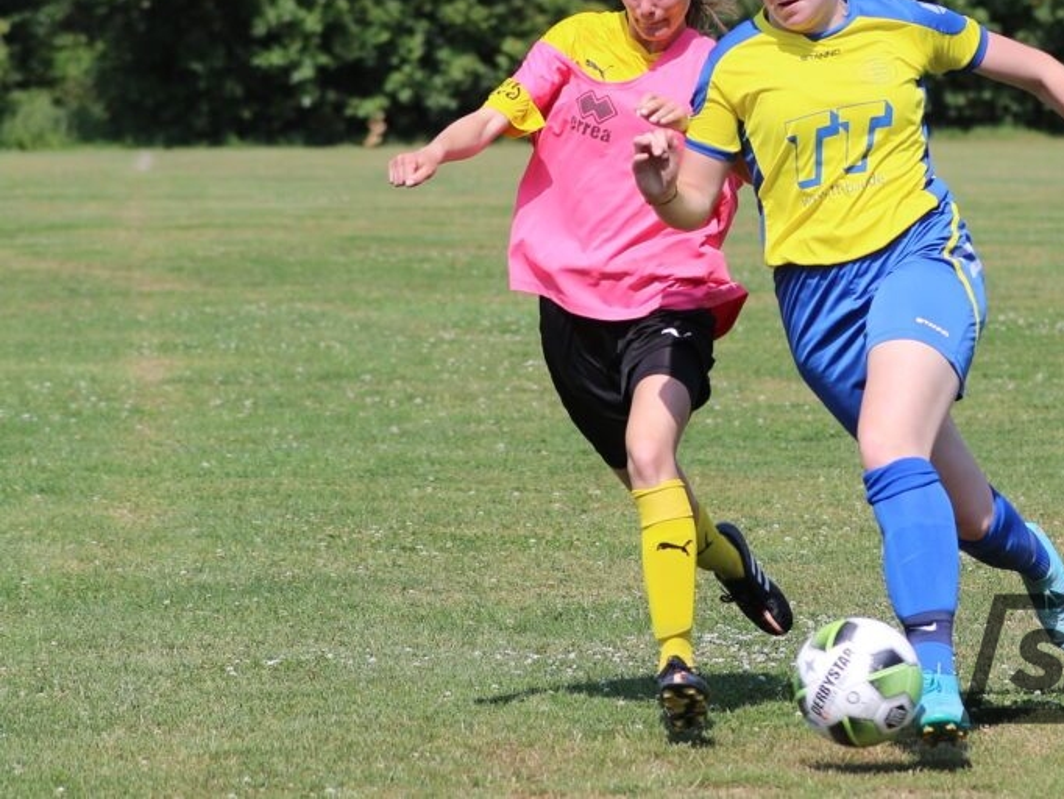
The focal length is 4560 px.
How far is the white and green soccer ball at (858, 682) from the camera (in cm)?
1000.8
